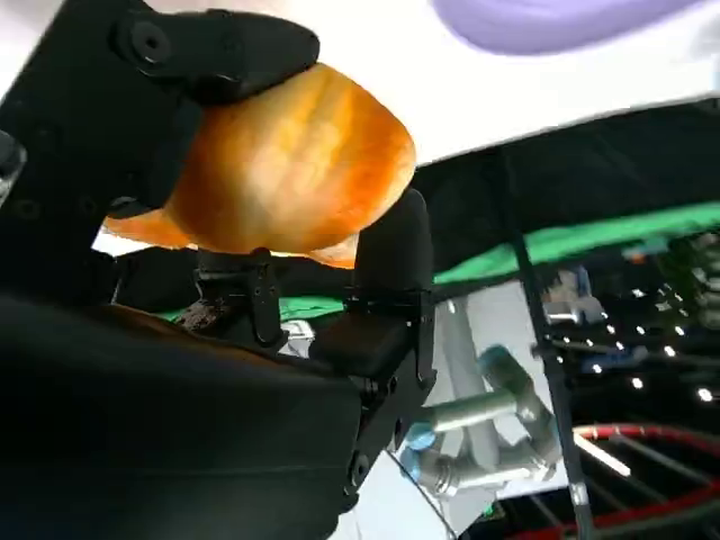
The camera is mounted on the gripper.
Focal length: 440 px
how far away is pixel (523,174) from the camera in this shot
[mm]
741 mm.

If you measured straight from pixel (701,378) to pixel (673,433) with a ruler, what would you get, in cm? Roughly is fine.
62 cm.

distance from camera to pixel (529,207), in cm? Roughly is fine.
74 cm.

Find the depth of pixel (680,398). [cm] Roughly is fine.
433 cm.

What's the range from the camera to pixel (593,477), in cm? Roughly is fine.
434 cm.

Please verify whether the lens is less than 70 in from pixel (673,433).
No.

